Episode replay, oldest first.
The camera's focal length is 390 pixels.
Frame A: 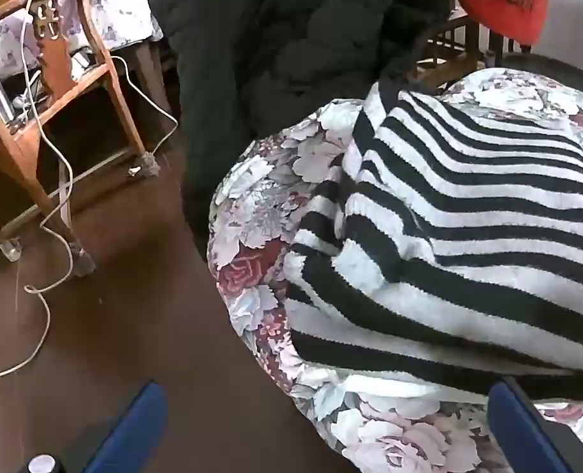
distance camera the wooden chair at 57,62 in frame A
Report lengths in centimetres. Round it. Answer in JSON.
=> {"estimate_cm": 75}
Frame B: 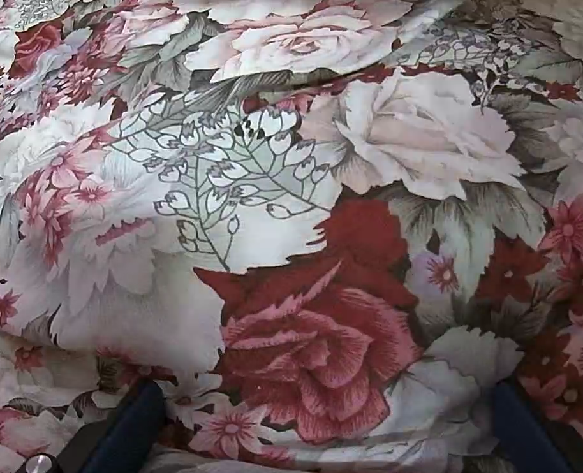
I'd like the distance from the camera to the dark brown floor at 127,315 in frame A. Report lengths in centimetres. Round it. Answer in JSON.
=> {"estimate_cm": 86}
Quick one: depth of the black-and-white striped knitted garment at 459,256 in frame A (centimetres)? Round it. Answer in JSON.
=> {"estimate_cm": 19}
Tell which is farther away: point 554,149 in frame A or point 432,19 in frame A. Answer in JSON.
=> {"estimate": "point 432,19 in frame A"}
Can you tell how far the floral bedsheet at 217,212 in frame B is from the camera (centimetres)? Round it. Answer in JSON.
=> {"estimate_cm": 13}
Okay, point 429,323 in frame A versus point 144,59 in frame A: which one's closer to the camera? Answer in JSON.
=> {"estimate": "point 429,323 in frame A"}
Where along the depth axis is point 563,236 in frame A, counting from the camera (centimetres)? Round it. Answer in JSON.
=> {"estimate_cm": 18}
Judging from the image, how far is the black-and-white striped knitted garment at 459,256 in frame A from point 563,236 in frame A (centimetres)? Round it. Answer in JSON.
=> {"estimate_cm": 7}
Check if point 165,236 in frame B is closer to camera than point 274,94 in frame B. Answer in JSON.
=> {"estimate": true}
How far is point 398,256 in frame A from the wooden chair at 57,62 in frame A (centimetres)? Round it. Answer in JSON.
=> {"estimate_cm": 94}
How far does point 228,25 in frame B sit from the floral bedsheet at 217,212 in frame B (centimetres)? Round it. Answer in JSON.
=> {"estimate_cm": 13}
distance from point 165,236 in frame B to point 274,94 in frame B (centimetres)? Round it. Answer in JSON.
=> {"estimate_cm": 8}
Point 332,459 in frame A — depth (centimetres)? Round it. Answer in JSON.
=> {"estimate_cm": 59}
